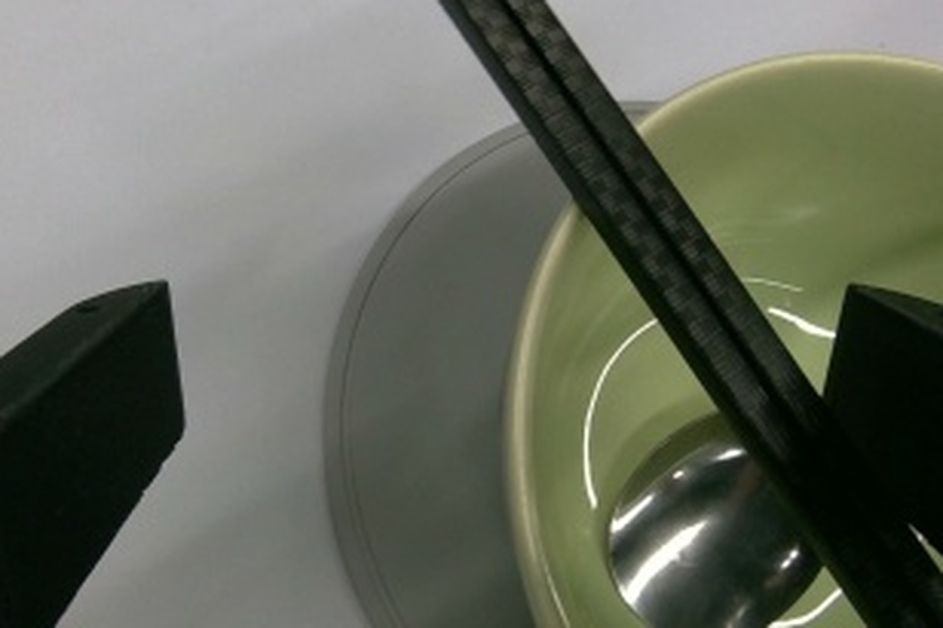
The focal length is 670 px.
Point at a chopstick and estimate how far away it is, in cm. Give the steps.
Location: (629, 197)
Opposite edges: (635, 282), (706, 234)
Size in pixels = √((706 - 635)² + (282 - 234)²) = 86 px
Physical size ≈ 1.1 cm
Distance = focal length × physical size / size in pixels = 670 × 1.1 / 86 = 8.6 cm
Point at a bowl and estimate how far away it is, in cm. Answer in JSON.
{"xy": [867, 166], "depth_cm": 12.3}
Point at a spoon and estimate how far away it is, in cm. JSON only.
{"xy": [714, 565], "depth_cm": 11.4}
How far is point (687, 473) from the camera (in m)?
0.123
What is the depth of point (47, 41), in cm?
17.0
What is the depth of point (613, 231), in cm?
8.9
